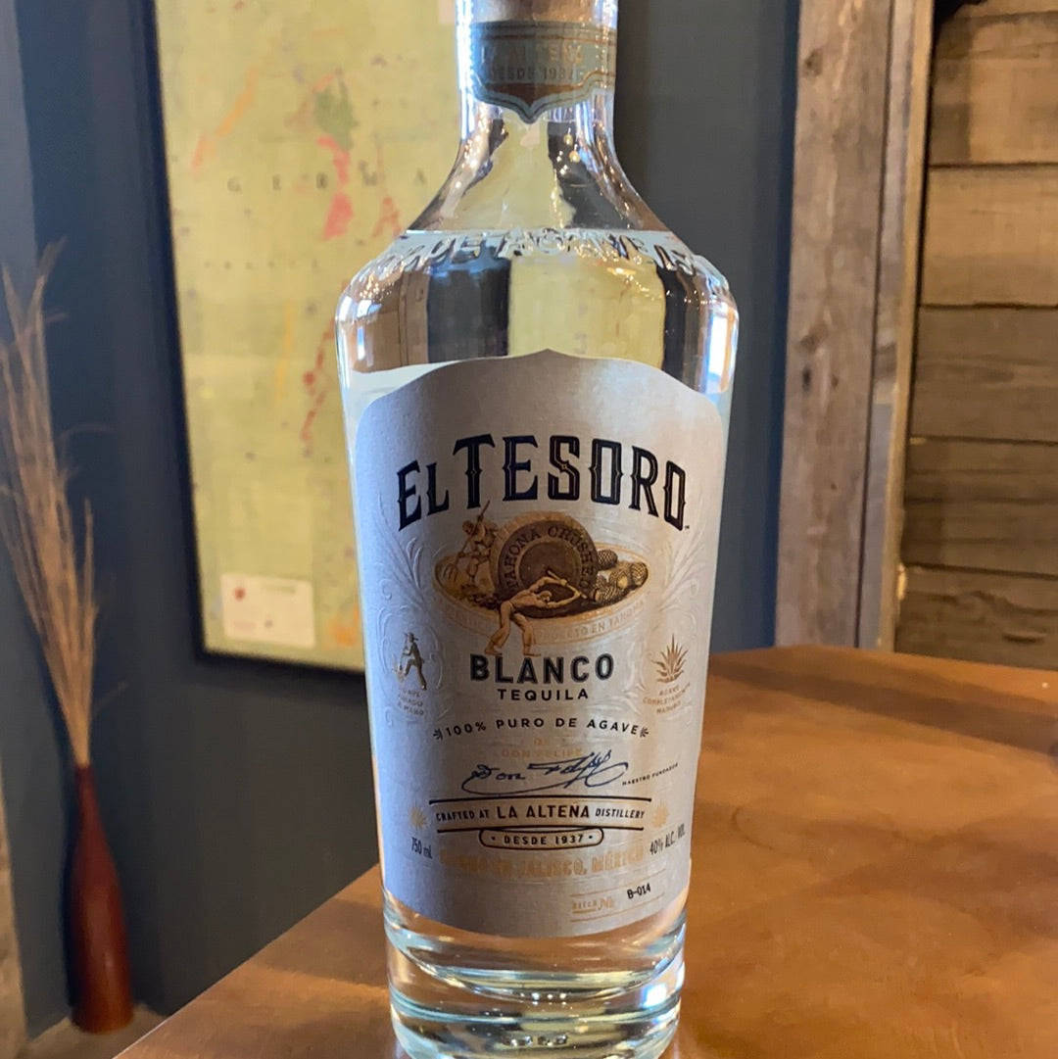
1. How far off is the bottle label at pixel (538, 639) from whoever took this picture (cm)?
38.1
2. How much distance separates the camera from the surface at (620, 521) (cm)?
38.0
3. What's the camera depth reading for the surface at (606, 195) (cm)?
42.1
